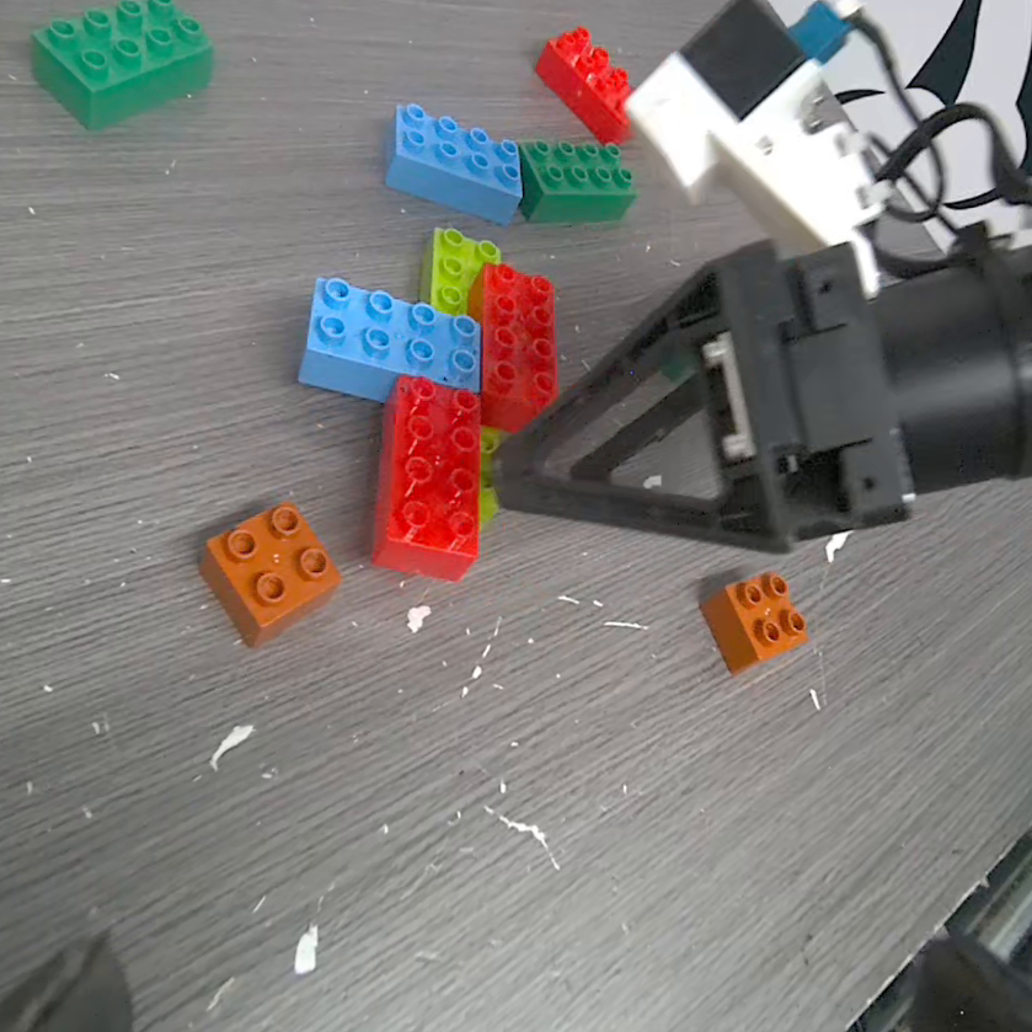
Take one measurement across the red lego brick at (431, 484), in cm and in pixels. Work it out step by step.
Physical size ~ 6.8 cm
Opposite edges: (423, 575), (440, 385)
Apparent size = sqrt((440 - 423)**2 + (575 - 385)**2) = 191 px
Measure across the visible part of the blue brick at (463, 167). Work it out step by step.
Physical size ~ 6.3 cm
Opposite edges: (392, 141), (520, 189)
Apparent size = sqrt((520 - 392)**2 + (189 - 141)**2) = 137 px
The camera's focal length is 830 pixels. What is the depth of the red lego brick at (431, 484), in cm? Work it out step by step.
Distance from the camera = focal length * physical size / apparent size = 830 * 6.8 / 191 = 29.5 cm
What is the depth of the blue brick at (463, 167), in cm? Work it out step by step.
Distance from the camera = focal length * physical size / apparent size = 830 * 6.3 / 137 = 38.2 cm
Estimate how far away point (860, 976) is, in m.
0.318
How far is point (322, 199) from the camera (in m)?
0.372
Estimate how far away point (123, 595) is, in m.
0.259
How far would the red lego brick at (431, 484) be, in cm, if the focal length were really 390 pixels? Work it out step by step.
Distance from the camera = focal length * physical size / apparent size = 390 * 6.8 / 191 = 13.9 cm
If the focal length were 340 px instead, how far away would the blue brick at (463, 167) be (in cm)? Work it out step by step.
Distance from the camera = focal length * physical size / apparent size = 340 * 6.3 / 137 = 15.6 cm
